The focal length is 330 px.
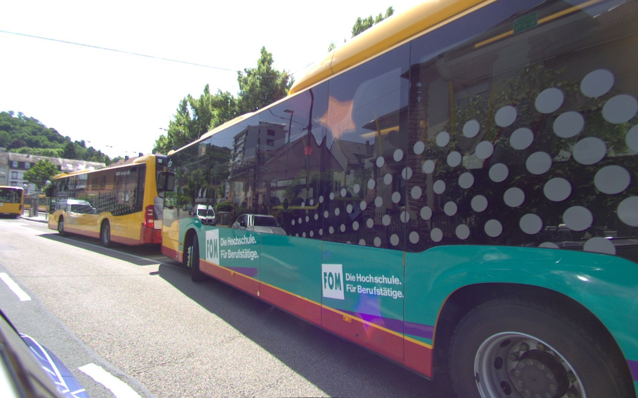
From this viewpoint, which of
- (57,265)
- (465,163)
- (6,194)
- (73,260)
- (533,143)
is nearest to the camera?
(533,143)

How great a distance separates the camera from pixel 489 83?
206 cm

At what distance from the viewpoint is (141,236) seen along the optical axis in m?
9.71

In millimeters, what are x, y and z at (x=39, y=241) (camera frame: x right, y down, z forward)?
(-9457, 1451, 11398)

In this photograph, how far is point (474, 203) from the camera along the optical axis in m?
2.13

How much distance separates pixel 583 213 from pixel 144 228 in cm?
1024

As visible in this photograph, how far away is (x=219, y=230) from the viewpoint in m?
5.44

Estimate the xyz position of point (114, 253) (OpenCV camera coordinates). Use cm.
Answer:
(-545, 147, 907)

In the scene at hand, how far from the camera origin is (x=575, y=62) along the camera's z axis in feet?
5.65

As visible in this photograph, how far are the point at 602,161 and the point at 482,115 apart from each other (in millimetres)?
690

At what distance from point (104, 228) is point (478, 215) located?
13.2 m

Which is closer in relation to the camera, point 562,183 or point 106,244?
point 562,183

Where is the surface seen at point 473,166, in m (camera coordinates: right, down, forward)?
(1.00, -0.19, 2.09)

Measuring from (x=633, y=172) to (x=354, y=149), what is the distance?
475cm

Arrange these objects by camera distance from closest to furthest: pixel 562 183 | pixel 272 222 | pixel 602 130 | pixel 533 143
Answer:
pixel 602 130, pixel 562 183, pixel 533 143, pixel 272 222

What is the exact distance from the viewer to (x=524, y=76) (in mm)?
1881

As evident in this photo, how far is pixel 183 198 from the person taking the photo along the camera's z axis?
7.29 m

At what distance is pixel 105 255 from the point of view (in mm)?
8651

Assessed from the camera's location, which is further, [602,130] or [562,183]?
[562,183]

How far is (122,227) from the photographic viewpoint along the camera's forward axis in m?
10.7

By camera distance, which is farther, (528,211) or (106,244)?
(106,244)

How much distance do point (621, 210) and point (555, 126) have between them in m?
0.51

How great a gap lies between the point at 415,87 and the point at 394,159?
0.65m
